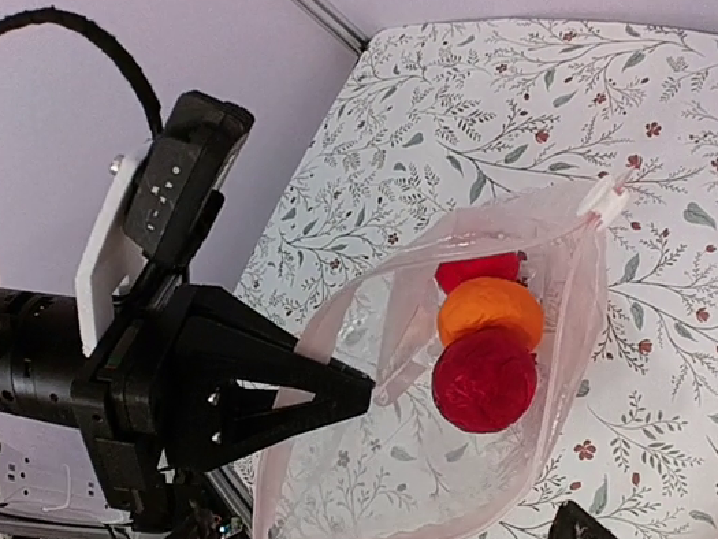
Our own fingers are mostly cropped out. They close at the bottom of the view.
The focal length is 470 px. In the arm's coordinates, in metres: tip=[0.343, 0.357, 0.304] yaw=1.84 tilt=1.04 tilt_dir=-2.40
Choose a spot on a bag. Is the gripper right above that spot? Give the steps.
Bag: pixel (386, 480)
Spot straight below the gripper: (621, 487)
Offset right in the image ≈ -0.223 m
Offset up in the image ≈ 0.026 m
Image right, in the arm's axes = (cos(yaw), sin(yaw)) = (cos(1.84), sin(1.84)) = (-0.266, 0.964)
Image up, in the arm's axes = (-sin(yaw), cos(yaw)) = (-0.964, -0.266)
Move = offset right · image right + offset up · image up = -0.223 · (-0.266, 0.964) + 0.026 · (-0.964, -0.266) = (0.034, -0.222) m
New position = tip + move = (0.343, 0.357) + (0.034, -0.222) = (0.377, 0.135) m
Length of the move = √(0.034² + (-0.222)²) = 0.225 m
Lined up (within 0.02 m)? 0.225 ≥ 0.02, so no
